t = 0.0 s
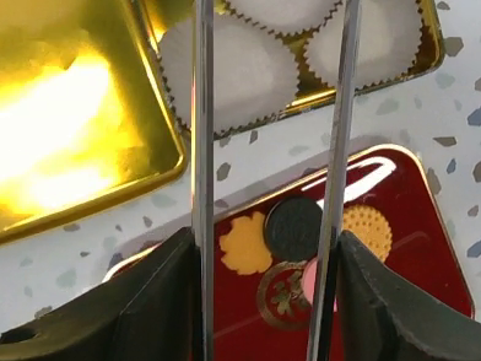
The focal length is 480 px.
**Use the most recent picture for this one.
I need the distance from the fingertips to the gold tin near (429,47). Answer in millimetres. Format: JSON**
{"result_mm": 208}

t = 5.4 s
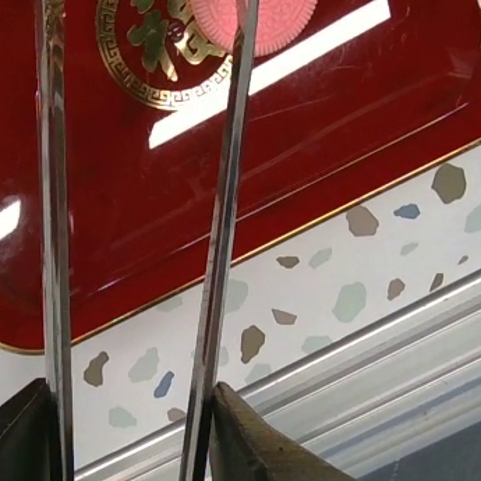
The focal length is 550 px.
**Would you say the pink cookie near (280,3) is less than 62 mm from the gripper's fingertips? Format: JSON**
{"result": false}

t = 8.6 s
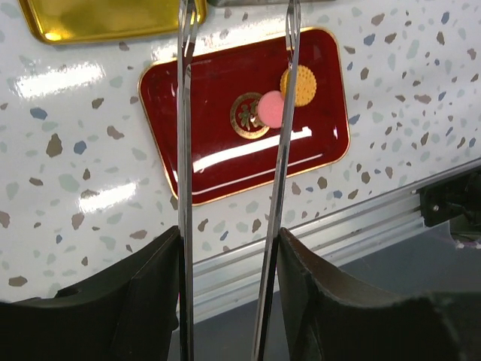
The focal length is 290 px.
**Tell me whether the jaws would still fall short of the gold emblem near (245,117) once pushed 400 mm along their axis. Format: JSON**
{"result": false}

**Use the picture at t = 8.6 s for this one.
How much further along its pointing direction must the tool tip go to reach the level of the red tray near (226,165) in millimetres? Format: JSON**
{"result_mm": 183}

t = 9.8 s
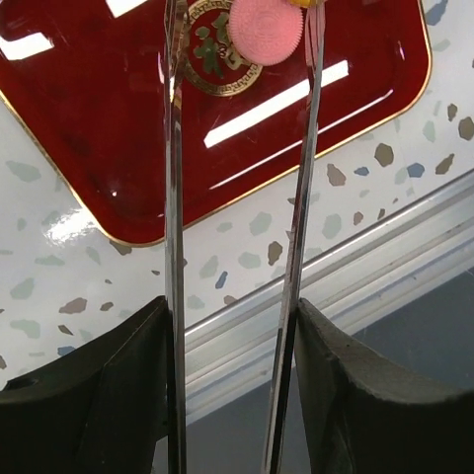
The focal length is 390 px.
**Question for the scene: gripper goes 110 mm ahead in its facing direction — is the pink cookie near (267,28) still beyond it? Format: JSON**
{"result": true}

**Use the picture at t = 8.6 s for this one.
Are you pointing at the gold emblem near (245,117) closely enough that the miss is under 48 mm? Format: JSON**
{"result": false}

